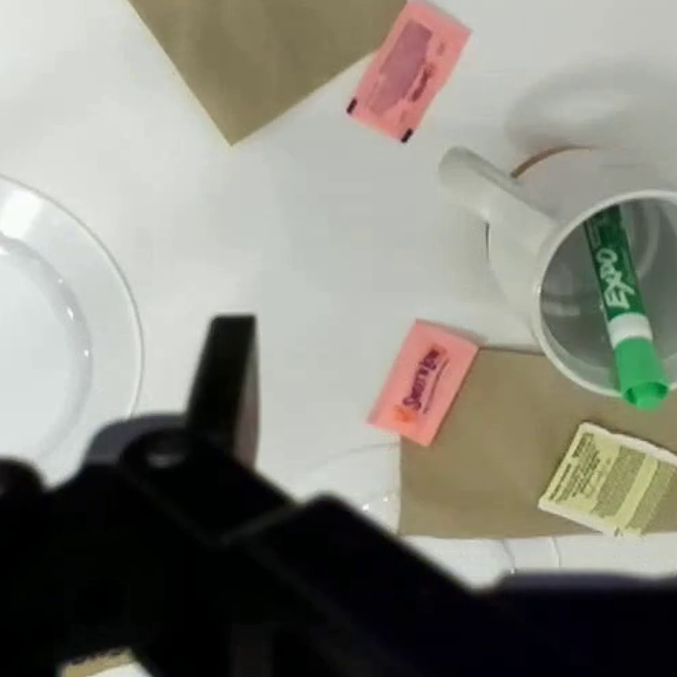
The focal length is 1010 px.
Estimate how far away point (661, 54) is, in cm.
48.3
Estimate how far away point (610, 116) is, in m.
0.489
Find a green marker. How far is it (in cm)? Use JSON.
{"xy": [626, 301], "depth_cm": 41.6}
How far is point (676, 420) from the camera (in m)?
0.542
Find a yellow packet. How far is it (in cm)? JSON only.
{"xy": [613, 478], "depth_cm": 54.3}
